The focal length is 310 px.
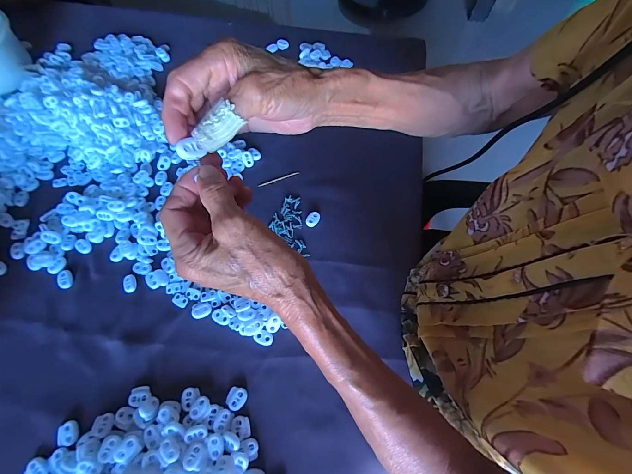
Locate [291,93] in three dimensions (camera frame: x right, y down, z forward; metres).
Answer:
(-0.017, -0.100, 0.219)

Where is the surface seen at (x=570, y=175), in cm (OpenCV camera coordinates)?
(17.8, -4.3, 21.9)

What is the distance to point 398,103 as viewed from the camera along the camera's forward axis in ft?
0.97

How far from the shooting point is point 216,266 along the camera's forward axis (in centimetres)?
19.9

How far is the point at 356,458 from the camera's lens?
30.3cm

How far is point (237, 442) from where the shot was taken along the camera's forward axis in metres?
0.31

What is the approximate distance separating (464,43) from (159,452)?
8.089ft

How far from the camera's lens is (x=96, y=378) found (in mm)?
335

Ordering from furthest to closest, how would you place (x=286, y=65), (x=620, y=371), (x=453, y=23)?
(x=453, y=23)
(x=286, y=65)
(x=620, y=371)

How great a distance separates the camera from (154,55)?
539 mm

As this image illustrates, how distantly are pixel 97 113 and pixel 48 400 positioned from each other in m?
0.37

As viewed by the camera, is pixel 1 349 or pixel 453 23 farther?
pixel 453 23

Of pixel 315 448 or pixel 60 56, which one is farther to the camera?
pixel 60 56

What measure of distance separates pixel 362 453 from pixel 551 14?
103.10 inches

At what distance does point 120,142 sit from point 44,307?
236mm

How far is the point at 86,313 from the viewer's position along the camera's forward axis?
0.36m

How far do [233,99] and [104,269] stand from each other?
0.30m

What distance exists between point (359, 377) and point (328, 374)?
21 mm

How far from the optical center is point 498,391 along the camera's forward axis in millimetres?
217

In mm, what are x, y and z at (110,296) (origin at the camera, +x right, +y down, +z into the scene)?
(-245, 71, 373)

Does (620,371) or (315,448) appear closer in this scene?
(620,371)

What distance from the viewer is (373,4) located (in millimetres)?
1467

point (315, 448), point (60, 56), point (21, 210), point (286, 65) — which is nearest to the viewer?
point (286, 65)
